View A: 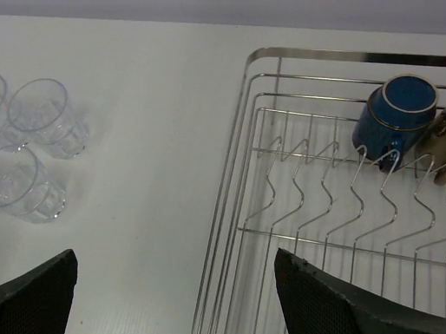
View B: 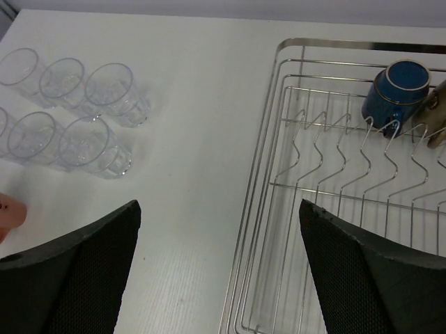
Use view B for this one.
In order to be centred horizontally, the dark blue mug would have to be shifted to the left.
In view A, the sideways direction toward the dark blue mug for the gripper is right.
